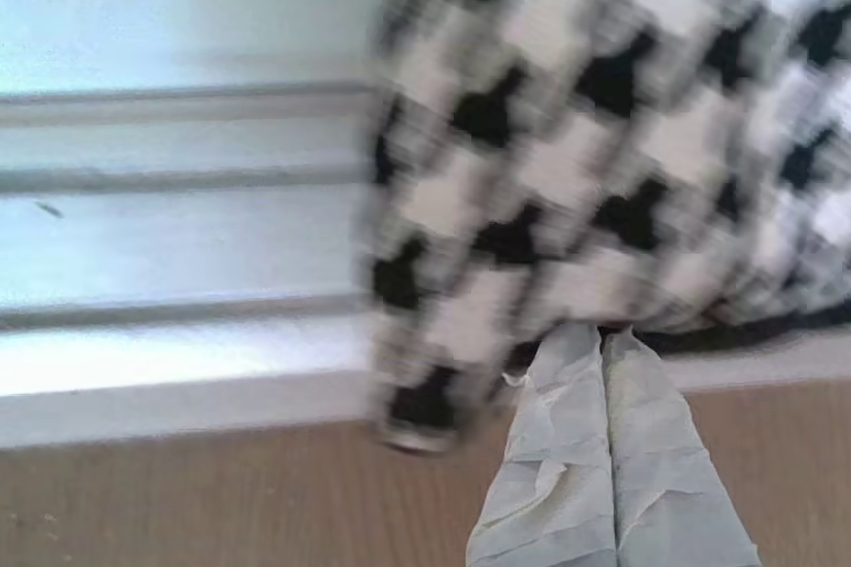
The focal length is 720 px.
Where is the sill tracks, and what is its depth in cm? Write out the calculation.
Position in the image: (106, 236)
Edges: (106, 101), (121, 436)
Size in pixels = sqrt((121 - 106)^2 + (436 - 101)^2) = 335 px
Real size ≈ 10.8 cm
Depth = focal length * real size / size in pixels = 720 * 10.8 / 335 = 23.2 cm
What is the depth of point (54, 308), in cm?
21.1
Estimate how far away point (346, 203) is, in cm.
22.3
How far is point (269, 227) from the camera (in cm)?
22.0
